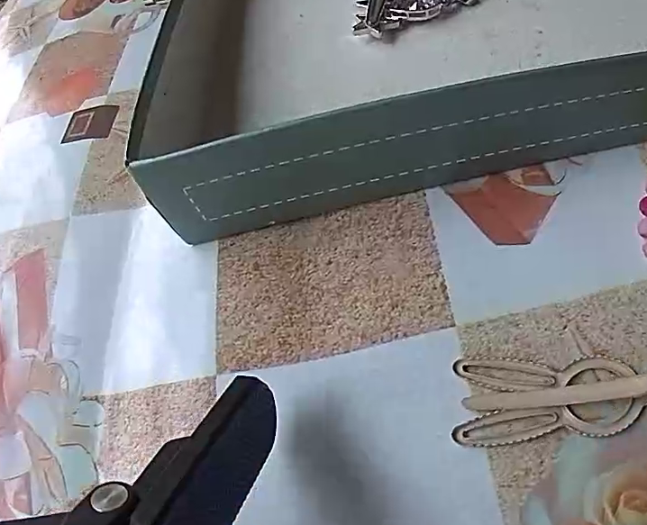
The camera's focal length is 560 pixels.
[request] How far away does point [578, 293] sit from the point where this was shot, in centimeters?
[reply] 12.4
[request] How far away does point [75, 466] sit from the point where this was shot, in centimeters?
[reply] 13.9
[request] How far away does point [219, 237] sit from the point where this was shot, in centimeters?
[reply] 16.4
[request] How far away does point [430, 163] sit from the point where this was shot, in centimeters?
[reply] 14.3
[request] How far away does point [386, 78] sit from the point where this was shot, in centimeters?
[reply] 18.0
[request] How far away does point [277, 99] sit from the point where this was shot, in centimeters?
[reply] 19.1
